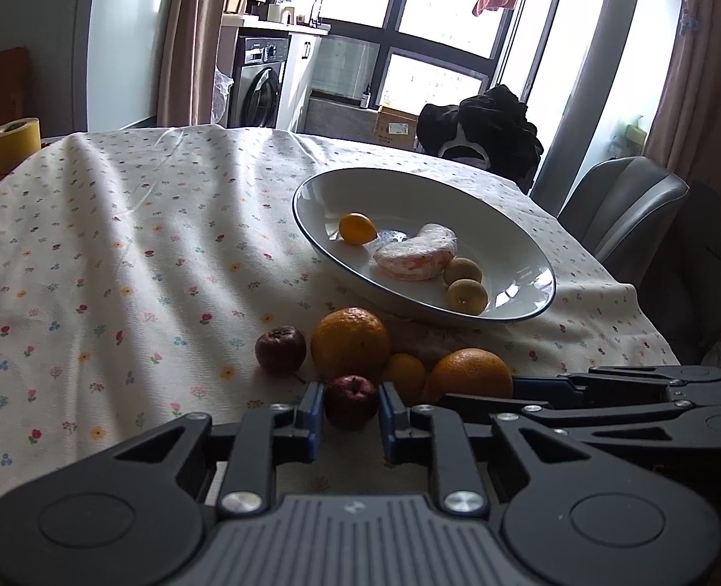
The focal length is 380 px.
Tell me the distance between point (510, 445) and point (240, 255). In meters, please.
Roughly 0.217 m.

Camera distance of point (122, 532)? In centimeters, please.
Roughly 4.3 cm.

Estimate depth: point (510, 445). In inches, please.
Roughly 3.0 in.

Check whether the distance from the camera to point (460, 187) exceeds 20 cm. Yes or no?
Yes.

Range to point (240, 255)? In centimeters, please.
Roughly 25.0 cm.

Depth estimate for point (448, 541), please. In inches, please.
Roughly 1.9 in.

